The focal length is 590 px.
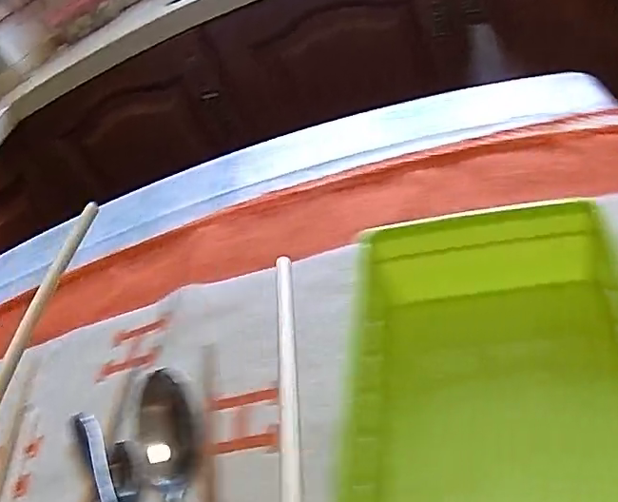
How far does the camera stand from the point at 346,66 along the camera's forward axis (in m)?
0.876

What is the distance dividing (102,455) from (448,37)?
0.776m

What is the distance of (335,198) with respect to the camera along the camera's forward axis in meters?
0.410

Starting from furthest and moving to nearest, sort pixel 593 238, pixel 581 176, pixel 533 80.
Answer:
pixel 533 80 > pixel 581 176 > pixel 593 238

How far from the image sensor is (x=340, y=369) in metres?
0.284

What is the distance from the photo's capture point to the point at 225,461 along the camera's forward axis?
263 millimetres

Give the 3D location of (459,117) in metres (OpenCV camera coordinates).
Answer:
(0.118, -0.113, 0.454)

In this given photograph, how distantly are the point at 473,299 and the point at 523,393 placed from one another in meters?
0.064

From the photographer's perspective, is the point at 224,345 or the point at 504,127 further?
the point at 504,127

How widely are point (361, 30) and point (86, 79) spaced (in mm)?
425

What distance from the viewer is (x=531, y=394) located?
0.759 ft

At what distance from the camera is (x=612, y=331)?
0.231 metres

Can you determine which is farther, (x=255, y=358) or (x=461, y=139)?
(x=461, y=139)

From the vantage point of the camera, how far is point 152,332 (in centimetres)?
36.7

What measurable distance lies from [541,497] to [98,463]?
0.228 m

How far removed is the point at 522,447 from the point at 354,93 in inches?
30.06

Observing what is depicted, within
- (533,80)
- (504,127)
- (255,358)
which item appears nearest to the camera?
(255,358)

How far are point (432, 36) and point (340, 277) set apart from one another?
0.634 meters

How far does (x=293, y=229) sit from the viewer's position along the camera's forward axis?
397 millimetres

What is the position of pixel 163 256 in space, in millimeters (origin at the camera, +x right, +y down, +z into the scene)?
(-110, 1, 437)

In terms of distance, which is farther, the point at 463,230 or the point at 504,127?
the point at 504,127

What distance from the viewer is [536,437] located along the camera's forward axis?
0.701 feet

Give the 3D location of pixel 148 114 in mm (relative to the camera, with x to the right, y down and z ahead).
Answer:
(-253, -235, 916)
